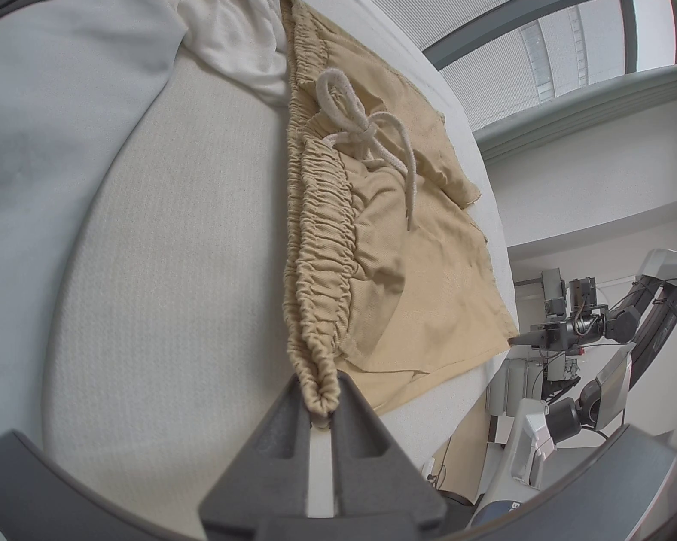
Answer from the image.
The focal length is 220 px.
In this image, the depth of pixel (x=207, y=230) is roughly 0.09 m.
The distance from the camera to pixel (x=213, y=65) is 0.09 m.
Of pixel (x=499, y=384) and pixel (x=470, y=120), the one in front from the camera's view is pixel (x=470, y=120).
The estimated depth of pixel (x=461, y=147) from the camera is 0.56 m.
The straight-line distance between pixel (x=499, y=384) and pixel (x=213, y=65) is 2.67 m.
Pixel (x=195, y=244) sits 0.08 m from the camera.
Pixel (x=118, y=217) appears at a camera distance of 0.06 m.
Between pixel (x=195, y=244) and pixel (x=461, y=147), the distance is 0.73 m.
